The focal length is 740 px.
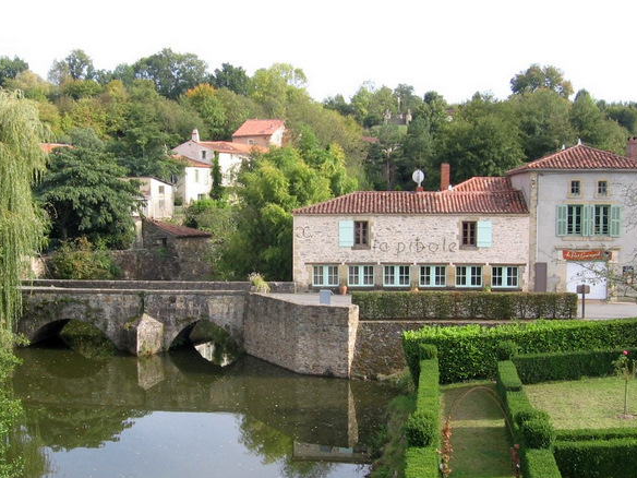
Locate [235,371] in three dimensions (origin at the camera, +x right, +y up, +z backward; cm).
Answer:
(-320, -509, -2796)

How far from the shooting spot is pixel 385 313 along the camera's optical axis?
26836mm

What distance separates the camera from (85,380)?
87.9 feet

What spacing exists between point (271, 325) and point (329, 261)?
14.8 ft

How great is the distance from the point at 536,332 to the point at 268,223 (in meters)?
15.3

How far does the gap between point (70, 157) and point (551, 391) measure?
29433mm

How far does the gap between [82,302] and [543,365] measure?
744 inches

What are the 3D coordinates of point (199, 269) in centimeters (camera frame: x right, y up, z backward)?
(-708, -178, -4333)

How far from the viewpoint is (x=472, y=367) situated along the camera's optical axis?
20630 millimetres

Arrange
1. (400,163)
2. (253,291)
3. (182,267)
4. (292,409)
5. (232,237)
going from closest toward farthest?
(292,409), (253,291), (232,237), (182,267), (400,163)

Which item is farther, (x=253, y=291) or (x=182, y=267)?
(x=182, y=267)

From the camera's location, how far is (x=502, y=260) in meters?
30.8

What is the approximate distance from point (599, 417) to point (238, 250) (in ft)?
69.7

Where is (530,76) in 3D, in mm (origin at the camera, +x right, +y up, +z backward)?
(20855, 15911, -73782)

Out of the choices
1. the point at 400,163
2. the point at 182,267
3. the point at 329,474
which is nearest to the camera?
the point at 329,474

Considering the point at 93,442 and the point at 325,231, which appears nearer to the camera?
the point at 93,442

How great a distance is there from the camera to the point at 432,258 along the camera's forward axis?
30.8 m

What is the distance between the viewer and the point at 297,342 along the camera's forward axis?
2668cm

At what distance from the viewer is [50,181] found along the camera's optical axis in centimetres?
3924

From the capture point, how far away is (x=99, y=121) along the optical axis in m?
63.9

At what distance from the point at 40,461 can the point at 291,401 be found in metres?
8.14

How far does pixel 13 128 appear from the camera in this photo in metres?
23.9

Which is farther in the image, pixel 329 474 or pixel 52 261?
pixel 52 261
